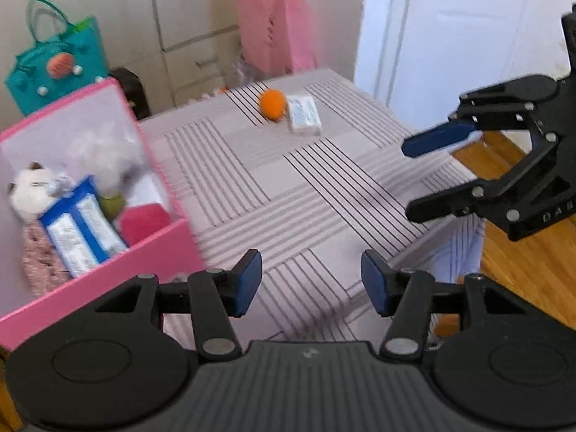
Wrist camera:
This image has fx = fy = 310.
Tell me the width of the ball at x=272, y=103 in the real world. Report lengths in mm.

42 mm

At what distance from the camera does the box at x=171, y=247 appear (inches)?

8.0 in

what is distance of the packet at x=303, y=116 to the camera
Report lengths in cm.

45.0 cm

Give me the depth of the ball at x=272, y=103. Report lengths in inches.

18.0 in

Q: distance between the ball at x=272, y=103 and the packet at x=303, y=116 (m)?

0.052 m

